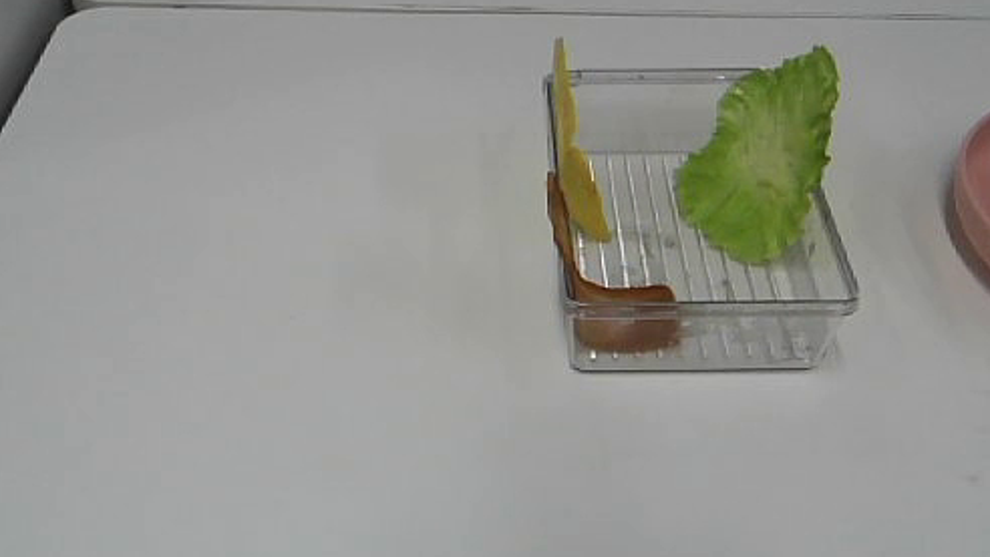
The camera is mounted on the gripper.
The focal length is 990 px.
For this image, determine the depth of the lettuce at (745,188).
roughly 0.513 meters
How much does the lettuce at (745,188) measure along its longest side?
roughly 0.098 meters
